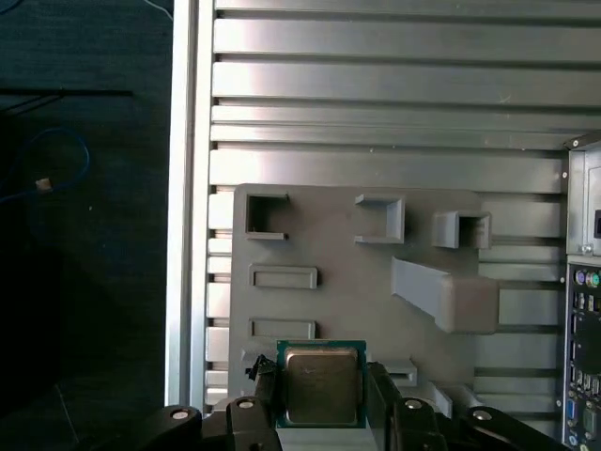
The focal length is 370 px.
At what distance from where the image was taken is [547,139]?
1.094 ft

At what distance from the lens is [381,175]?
334 mm

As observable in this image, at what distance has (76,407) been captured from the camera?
1.192m

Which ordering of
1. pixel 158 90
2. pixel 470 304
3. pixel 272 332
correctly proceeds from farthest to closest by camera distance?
pixel 158 90 → pixel 272 332 → pixel 470 304

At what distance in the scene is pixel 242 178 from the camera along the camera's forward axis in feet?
1.098

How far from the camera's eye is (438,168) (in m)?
0.334

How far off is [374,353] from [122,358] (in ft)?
3.658

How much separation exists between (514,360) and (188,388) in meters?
0.298

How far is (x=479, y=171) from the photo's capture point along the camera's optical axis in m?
0.334

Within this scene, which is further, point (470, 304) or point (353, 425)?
point (470, 304)

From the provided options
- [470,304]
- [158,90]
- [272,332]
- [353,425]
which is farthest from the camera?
[158,90]

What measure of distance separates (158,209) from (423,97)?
1.030 m

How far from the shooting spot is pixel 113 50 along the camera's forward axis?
1.192 metres

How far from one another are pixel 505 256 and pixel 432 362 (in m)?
0.116

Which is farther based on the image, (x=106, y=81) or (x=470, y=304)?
(x=106, y=81)

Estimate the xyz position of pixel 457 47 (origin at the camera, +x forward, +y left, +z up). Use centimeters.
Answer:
(33.4, -14.2, 16.6)

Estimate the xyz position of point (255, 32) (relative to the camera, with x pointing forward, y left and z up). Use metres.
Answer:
(0.334, 0.041, 0.179)

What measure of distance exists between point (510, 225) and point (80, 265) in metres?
1.253

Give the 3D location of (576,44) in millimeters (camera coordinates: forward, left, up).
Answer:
(333, -249, 168)

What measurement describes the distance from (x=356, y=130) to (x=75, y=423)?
4.481 feet

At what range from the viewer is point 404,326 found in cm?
32.8

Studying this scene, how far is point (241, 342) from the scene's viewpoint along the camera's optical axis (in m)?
0.329
